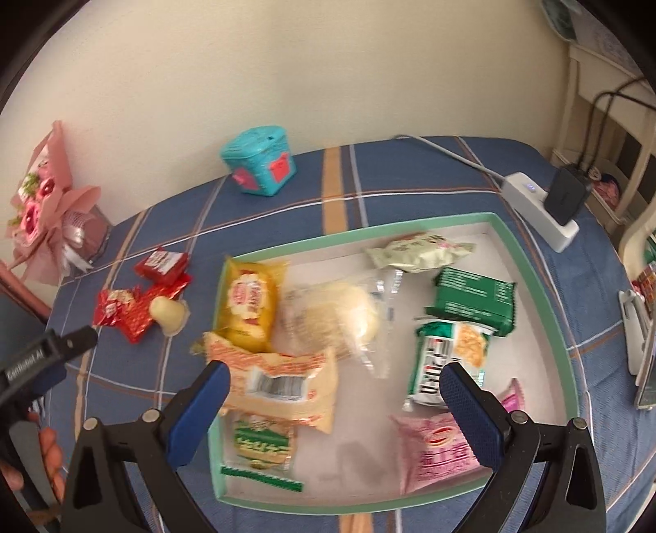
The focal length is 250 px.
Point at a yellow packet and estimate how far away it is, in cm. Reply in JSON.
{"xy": [250, 308], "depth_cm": 19.1}
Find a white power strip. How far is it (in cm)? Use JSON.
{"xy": [537, 204], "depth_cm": 21.8}
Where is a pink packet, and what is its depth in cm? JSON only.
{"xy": [434, 451], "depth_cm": 12.4}
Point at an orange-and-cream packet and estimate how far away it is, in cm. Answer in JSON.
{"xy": [283, 381], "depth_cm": 15.1}
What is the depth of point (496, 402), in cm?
6.9
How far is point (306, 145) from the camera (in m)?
0.387
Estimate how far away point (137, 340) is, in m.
0.237
